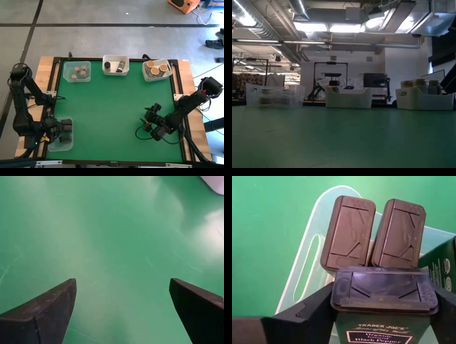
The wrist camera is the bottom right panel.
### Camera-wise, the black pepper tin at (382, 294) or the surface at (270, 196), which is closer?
the black pepper tin at (382, 294)

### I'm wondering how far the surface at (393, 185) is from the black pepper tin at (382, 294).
19.8 centimeters

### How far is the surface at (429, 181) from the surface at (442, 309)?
21.6 centimeters

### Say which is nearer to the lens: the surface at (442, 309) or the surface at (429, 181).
the surface at (442, 309)

